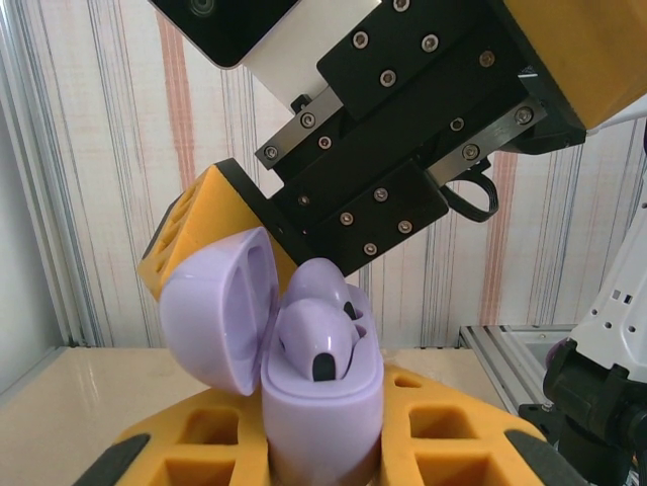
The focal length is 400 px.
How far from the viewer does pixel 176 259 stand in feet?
0.307

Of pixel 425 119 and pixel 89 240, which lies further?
pixel 89 240

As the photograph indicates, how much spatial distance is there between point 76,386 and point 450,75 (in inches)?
26.96

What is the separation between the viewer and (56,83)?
24.61 inches

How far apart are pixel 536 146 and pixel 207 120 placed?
53.5cm

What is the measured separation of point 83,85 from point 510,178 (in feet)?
2.321

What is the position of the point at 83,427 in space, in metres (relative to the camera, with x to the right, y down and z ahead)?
(-0.312, 0.247, 0.516)

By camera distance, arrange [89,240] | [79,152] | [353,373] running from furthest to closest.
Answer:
[89,240]
[79,152]
[353,373]

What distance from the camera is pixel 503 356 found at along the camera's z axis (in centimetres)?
63.4

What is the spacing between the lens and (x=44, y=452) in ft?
1.572

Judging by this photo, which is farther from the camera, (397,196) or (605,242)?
(605,242)

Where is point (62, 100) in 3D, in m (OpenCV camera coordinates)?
(-0.418, -0.226, 0.633)

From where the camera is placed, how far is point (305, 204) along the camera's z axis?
15.1cm

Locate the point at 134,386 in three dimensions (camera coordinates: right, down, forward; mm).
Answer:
(-279, 220, 592)

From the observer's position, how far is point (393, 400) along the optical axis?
69mm

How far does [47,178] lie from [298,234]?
701 millimetres

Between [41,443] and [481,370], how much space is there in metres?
0.614

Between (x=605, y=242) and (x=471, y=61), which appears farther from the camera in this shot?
(x=605, y=242)

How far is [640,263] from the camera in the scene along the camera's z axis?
1.158 feet

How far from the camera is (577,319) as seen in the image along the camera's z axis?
71.7cm

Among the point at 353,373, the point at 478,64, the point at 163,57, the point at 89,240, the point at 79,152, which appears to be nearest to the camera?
the point at 353,373

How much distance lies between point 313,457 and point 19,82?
30.68 inches

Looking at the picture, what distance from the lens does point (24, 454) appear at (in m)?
0.477
